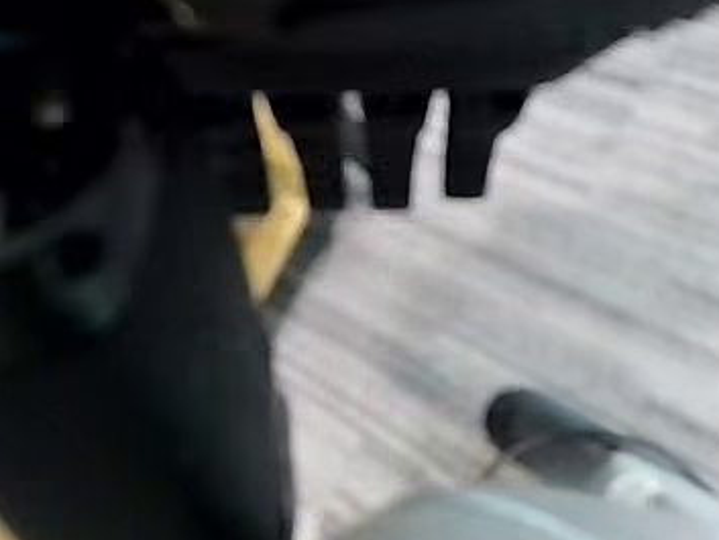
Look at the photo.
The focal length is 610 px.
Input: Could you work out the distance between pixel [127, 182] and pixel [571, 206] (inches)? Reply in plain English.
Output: Measured point to point, pixel [127, 182] and pixel [571, 206] are 22.4 inches apart.
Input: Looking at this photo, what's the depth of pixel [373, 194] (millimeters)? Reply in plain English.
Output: From the viewpoint of this photo, pixel [373, 194] is 135 millimeters away.
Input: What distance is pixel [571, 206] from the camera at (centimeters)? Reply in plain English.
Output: Looking through the camera, pixel [571, 206] is about 57.5 centimeters away.
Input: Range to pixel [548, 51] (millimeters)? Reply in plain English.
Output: In this image, the depth of pixel [548, 51] is roughly 63 millimeters.
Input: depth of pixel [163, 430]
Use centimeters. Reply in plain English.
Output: Looking through the camera, pixel [163, 430] is about 6.4 centimeters away.
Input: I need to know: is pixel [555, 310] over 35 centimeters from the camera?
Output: yes
